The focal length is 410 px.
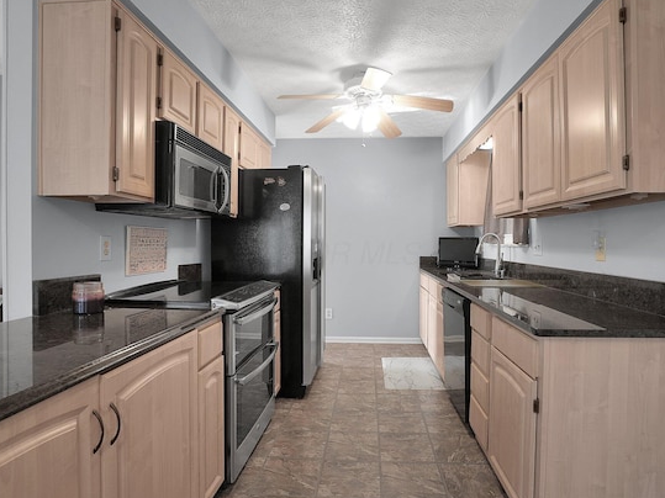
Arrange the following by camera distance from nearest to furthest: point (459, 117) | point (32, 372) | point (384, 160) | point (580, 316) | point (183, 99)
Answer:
point (32, 372) → point (580, 316) → point (183, 99) → point (459, 117) → point (384, 160)

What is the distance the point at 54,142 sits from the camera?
5.54 feet

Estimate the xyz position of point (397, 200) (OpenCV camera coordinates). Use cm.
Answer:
(78, -58, 489)

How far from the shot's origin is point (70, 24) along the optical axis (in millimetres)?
1687

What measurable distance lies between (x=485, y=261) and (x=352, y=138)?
6.86ft

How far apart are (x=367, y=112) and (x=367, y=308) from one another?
8.10ft

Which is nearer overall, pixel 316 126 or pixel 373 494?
pixel 373 494

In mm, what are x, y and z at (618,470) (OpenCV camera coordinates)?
(983, 760, 1393)

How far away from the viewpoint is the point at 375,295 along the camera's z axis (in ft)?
16.1

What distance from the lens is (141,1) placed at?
1.83 meters

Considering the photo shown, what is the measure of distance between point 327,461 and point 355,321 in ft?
9.06

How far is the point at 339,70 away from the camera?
308 centimetres

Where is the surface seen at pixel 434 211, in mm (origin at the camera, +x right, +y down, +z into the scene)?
(1210, -444, 4856)

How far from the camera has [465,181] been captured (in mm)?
4174

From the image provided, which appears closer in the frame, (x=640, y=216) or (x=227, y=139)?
(x=640, y=216)

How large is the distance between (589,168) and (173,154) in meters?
1.83

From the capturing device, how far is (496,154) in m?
2.86

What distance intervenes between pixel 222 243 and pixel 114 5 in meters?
1.73

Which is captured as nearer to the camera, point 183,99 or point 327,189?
point 183,99

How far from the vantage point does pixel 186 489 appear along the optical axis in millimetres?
1511

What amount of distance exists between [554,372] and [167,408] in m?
1.32

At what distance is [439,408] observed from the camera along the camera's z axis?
2893mm

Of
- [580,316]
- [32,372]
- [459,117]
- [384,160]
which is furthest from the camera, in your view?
[384,160]
